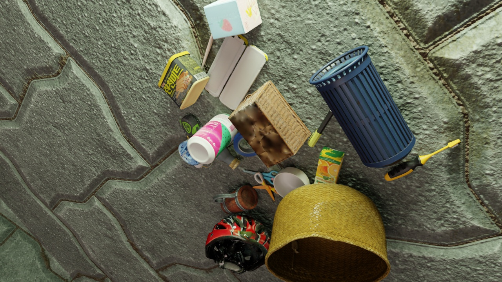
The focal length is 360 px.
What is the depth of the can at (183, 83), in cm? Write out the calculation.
Edges: (167, 62), (199, 95)
Real span: about 13.2 cm
Span in pixels = sqrt((199 - 167)^2 + (95 - 62)^2) = 46 px
Distance from the camera = focal length * real span / span in pixels = 360 * 13.2 / 46 = 103.3 cm
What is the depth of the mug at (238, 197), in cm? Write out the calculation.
Edges: (220, 207), (257, 193)
Real span: about 12.8 cm
Span in pixels = sqrt((257 - 220)^2 + (207 - 193)^2) = 40 px
Distance from the camera = focal length * real span / span in pixels = 360 * 12.8 / 40 = 115.2 cm
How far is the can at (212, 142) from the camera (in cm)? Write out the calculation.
Edges: (192, 157), (231, 122)
Real span: about 15.1 cm
Span in pixels = sqrt((231 - 192)^2 + (157 - 122)^2) = 52 px
Distance from the camera = focal length * real span / span in pixels = 360 * 15.1 / 52 = 104.5 cm
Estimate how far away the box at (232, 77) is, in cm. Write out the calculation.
Edges: (247, 40), (212, 95)
Real span: about 17.9 cm
Span in pixels = sqrt((247 - 212)^2 + (95 - 40)^2) = 65 px
Distance from the camera = focal length * real span / span in pixels = 360 * 17.9 / 65 = 99.1 cm
